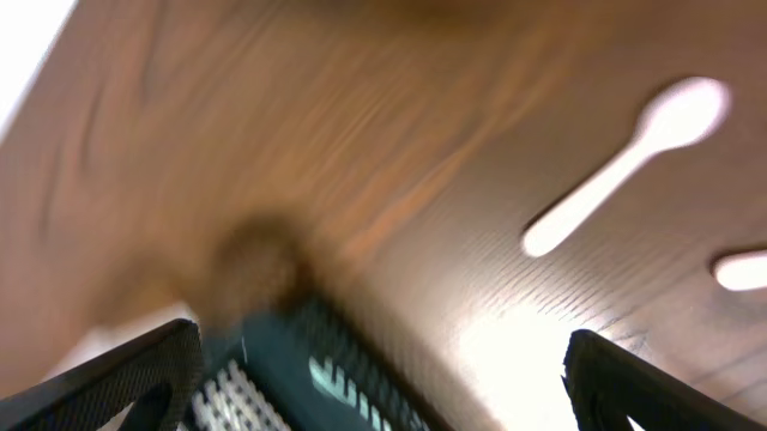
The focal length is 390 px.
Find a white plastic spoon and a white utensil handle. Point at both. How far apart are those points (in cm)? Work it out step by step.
White plastic spoon: at (738, 268), depth: about 26.2 cm
White utensil handle: at (571, 211), depth: about 28.2 cm
Offset across the image: about 11.3 cm
Depth offset = 28.2 - 26.2 = 2.0 cm
Distance = sqrt(offset across the image^2 + depth offset^2) = sqrt(11.3^2 + 2.0^2) = 11.5 cm
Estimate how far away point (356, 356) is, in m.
0.328
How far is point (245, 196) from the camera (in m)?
0.341
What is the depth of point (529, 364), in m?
0.307
